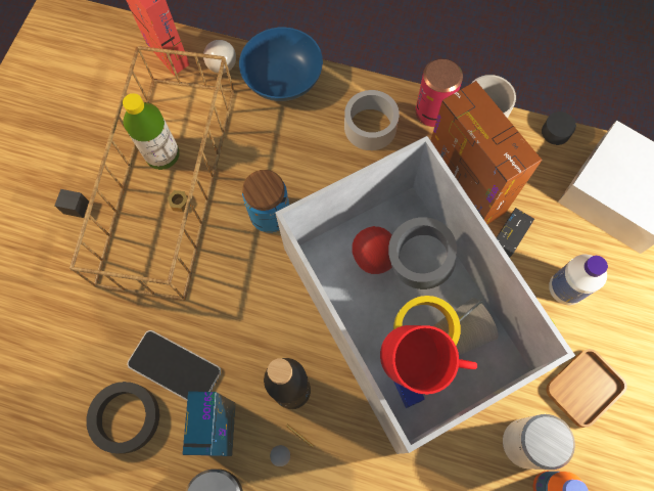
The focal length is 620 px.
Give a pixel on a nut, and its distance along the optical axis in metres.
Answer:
(174, 197), 1.092 metres

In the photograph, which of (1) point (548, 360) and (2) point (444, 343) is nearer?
(2) point (444, 343)

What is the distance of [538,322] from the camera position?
0.876m

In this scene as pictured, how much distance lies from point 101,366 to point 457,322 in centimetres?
57.2

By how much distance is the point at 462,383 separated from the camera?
986 millimetres

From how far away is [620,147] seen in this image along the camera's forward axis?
1.038m

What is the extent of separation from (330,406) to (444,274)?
278 millimetres

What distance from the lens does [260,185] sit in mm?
983

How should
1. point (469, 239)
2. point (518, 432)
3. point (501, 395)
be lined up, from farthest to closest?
1. point (469, 239)
2. point (518, 432)
3. point (501, 395)

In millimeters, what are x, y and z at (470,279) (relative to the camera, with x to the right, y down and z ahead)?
(242, 58, 1041)

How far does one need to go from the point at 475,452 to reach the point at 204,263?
536 millimetres

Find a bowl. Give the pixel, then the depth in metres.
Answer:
(281, 63), 1.185 metres

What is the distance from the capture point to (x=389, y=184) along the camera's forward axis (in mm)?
1026

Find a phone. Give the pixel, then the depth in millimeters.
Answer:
[173,365], 997 millimeters

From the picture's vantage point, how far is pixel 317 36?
224.6 centimetres

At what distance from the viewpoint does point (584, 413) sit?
0.968 meters

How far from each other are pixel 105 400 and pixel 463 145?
0.681m

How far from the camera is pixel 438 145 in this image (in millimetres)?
1022

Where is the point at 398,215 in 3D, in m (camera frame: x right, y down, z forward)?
(0.124, -0.053, 1.081)

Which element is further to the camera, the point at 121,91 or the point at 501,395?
the point at 121,91
